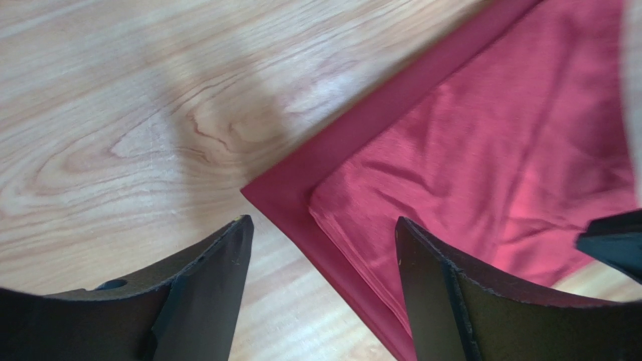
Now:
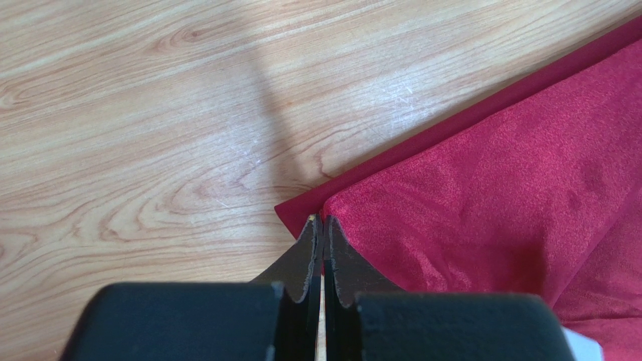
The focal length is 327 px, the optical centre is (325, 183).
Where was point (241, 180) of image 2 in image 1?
[112, 150]
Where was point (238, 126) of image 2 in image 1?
[97, 92]
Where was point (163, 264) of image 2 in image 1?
[41, 253]
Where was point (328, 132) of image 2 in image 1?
[197, 89]
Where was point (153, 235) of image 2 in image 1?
[20, 222]
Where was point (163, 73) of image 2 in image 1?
out of view
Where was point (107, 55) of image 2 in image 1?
out of view
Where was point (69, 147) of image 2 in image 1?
out of view
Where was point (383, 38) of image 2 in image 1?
out of view
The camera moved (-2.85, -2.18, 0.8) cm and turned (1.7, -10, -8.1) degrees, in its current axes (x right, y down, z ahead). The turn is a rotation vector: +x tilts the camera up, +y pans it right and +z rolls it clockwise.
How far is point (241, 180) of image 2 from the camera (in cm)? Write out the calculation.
Match in image 1: (112, 150)
Lens distortion: small
Without the rotation = (112, 150) rotated by (-1.7, 10, 8.1) degrees = (191, 139)
Parallax in x = 191 − 241 = -50 px
Pixels from centre = 191 − 325 = -134 px
Depth = (focal length × move right − pixels from centre × move ahead) / parallax = (327 × (-2.85) − (-134) × 0.8) / (-50) = (-931.95 − (-107.2)) / (-50) = -824.75 / (-50) = 16.5 cm
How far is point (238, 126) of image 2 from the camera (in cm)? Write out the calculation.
Match in image 1: (97, 92)
Lens distortion: small
Without the rotation = (97, 92) rotated by (-1.7, 10, 8.1) degrees = (187, 86)
Parallax in x = 187 − 238 = -51 px
Pixels from centre = 187 − 325 = -138 px
Depth = (focal length × move right − pixels from centre × move ahead) / parallax = (327 × (-2.85) − (-138) × 0.8) / (-51) = (-931.95 − (-110.4)) / (-51) = -821.55 / (-51) = 16.1 cm
